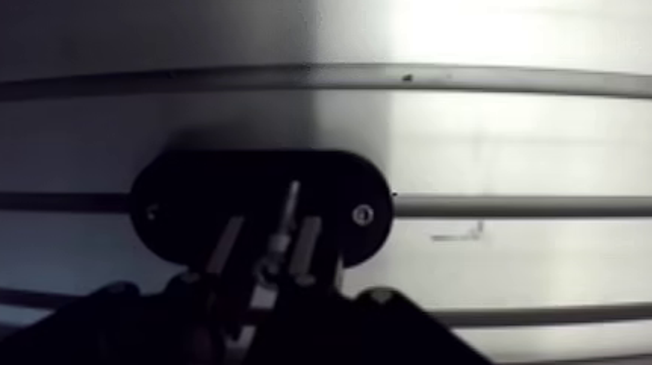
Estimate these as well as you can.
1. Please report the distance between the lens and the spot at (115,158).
22.8 cm.
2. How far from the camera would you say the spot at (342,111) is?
21.4 cm.
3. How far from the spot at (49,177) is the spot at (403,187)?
15.2 cm.
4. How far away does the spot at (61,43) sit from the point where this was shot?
21.6 cm.
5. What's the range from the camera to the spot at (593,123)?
20.6 cm.
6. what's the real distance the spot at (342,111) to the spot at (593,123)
9.7 cm.
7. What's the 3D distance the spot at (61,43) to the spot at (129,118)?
4.4 cm.
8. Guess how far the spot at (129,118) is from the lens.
22.3 cm.
